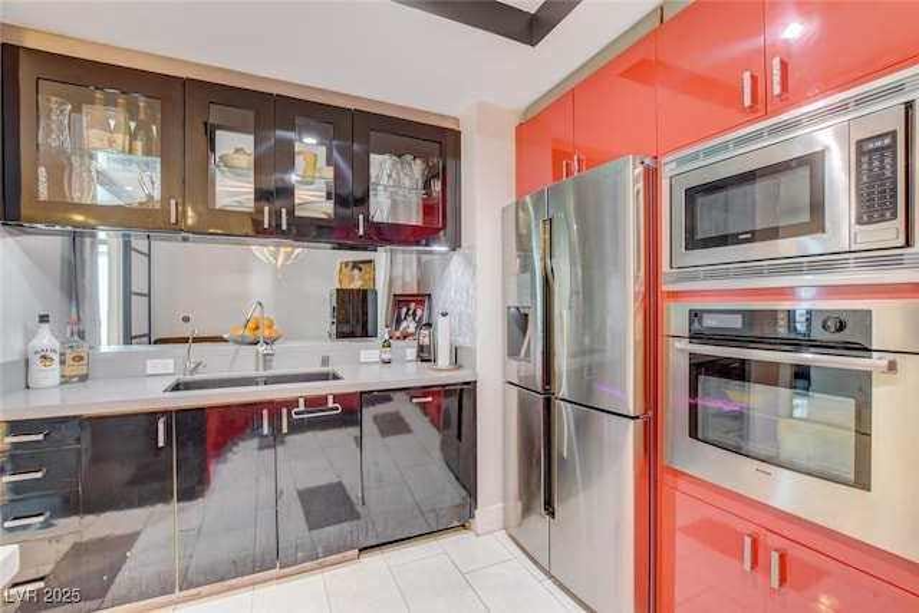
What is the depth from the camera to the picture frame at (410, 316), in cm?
290.4
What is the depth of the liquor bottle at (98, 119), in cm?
186.6
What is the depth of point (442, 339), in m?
2.51
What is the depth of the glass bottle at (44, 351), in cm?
187.9
